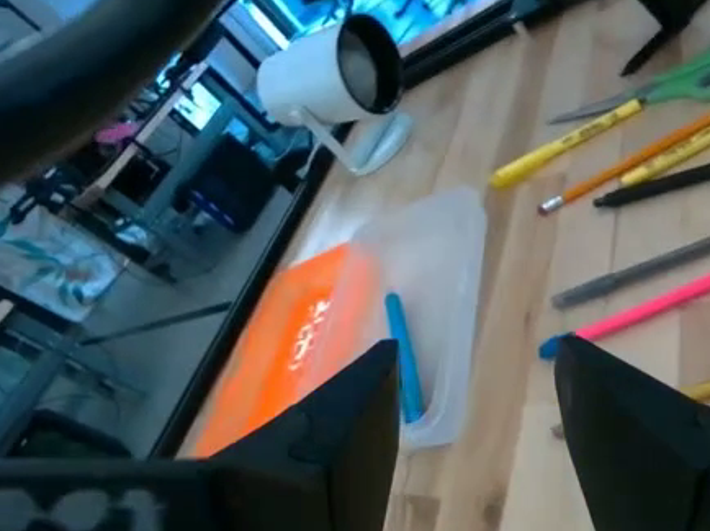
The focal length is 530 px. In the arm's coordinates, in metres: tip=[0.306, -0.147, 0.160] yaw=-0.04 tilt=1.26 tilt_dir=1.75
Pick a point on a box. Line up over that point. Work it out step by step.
Box: pixel (432, 283)
Going straight down, the gripper lands: below the picture
Error right in the picture ~ -0.129 m
Error up in the picture ~ 0.253 m
Picture right, in the arm's axes = (cos(yaw), sin(yaw)) = (cos(-0.04), sin(-0.04)) = (0.999, -0.040)
Picture up, in the arm's axes = (-sin(yaw), cos(yaw)) = (0.040, 0.999)
Move = error right * picture right + error up * picture up = -0.129 * (0.999, -0.040) + 0.253 * (0.040, 0.999) = (-0.119, 0.258) m
Target = tip + move = (0.306, -0.147) + (-0.119, 0.258) = (0.187, 0.111) m
Length of the move = sqrt((-0.119)**2 + 0.258**2) = 0.284 m
Lined up before the move (within 0.02 m)? 0.284 >= 0.02, so no
